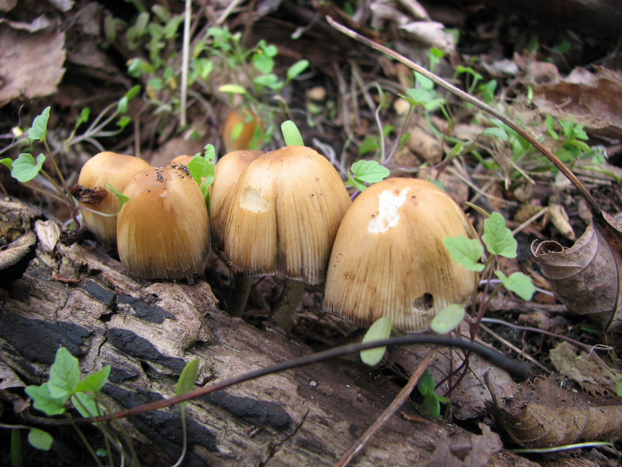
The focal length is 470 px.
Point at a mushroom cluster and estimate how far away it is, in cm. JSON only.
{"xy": [291, 232], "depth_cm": 10.4}
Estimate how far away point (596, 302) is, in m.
0.120
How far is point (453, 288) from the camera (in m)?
0.096
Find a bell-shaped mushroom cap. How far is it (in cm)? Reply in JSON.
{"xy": [397, 257], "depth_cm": 9.5}
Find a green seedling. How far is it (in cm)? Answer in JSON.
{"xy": [494, 249], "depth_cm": 9.3}
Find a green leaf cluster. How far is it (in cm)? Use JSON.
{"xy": [63, 390], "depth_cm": 8.4}
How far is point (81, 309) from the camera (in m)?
0.107
